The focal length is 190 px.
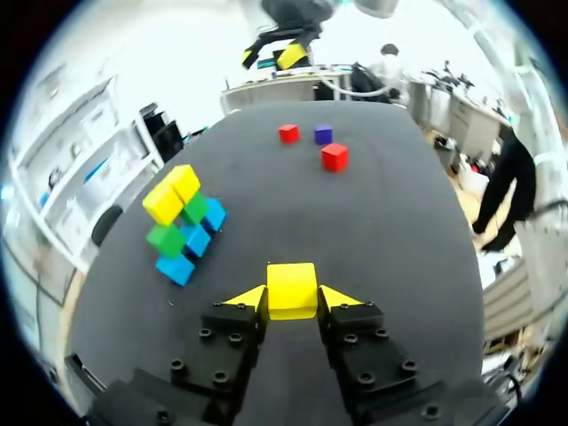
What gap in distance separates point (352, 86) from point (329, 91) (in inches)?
47.68

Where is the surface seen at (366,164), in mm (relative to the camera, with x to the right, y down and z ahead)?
(120, -85, 277)

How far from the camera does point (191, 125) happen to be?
2.032 m

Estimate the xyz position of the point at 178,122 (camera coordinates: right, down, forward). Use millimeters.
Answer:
(-1445, -1209, 1830)

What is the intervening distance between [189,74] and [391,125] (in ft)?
8.776

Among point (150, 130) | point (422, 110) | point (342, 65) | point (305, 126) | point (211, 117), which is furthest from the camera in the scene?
point (211, 117)

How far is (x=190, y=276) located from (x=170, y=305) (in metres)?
0.046

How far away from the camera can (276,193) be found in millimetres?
263

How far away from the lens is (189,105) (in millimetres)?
1887

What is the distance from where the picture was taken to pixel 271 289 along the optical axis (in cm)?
10.6

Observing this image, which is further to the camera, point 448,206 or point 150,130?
point 150,130

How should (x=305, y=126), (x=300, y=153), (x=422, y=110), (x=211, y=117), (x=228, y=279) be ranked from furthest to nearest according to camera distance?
(x=211, y=117), (x=422, y=110), (x=305, y=126), (x=300, y=153), (x=228, y=279)

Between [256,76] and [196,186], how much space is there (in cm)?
336.2

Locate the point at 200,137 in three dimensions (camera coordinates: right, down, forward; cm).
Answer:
(-32.0, -27.7, 55.0)

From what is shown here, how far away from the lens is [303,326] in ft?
0.459

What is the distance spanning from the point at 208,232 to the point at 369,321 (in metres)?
0.222

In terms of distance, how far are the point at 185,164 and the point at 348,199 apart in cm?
40.7

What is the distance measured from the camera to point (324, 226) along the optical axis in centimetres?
20.8

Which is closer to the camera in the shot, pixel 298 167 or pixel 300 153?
pixel 298 167

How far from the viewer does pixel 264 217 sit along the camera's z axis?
0.234 metres

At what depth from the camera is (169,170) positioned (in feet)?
1.362

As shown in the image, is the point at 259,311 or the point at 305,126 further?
the point at 305,126

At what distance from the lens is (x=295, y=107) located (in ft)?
1.844
